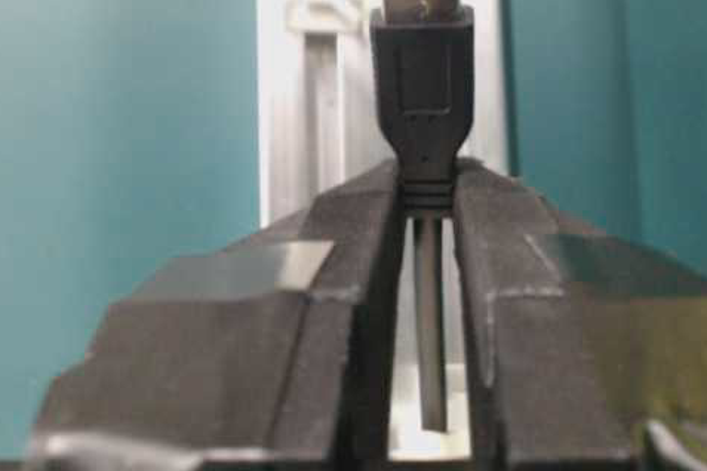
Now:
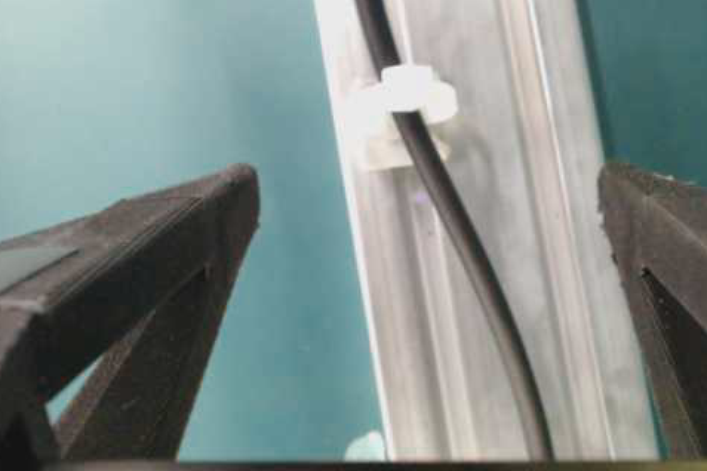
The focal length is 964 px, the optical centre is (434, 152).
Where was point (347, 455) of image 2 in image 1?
hidden
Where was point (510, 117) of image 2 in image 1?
hidden
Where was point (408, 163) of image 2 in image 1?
[322, 27]
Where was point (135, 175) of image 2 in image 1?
[53, 7]
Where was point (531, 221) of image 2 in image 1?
hidden
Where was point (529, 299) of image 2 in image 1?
hidden
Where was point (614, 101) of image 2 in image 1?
[521, 16]
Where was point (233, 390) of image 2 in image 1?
[118, 227]
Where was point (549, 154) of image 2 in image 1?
hidden
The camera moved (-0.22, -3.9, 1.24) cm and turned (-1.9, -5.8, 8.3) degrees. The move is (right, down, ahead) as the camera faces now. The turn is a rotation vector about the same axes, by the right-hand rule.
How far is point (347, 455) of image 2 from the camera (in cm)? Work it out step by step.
Match in image 1: hidden, so can't triangulate
Depth by eye ~ 23.9 cm
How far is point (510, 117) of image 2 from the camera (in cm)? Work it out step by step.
Match in image 1: hidden, so can't triangulate
Depth by eye ~ 23.2 cm
